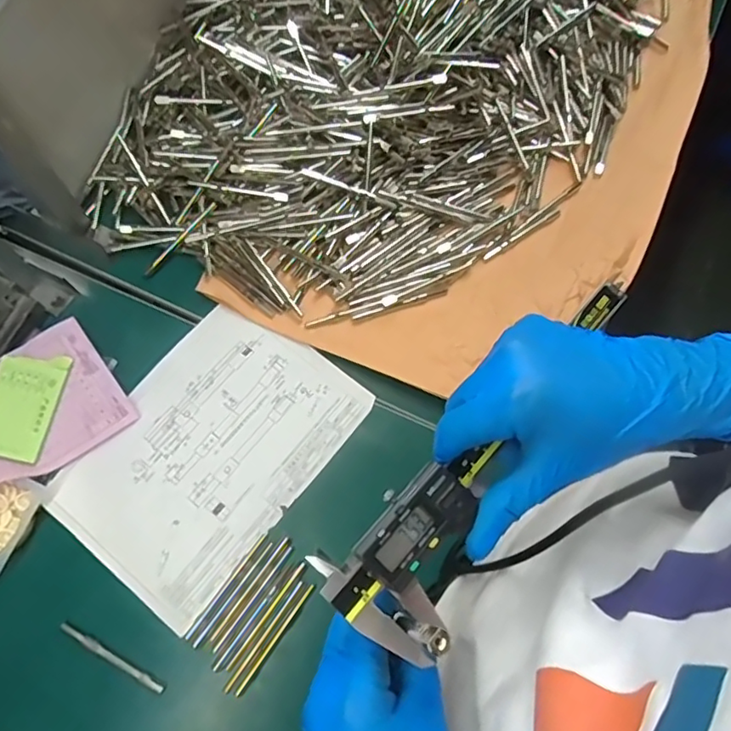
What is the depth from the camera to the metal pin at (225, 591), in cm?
55.0
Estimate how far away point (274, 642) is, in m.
0.536
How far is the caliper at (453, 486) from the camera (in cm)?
29.3
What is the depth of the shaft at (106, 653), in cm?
52.9
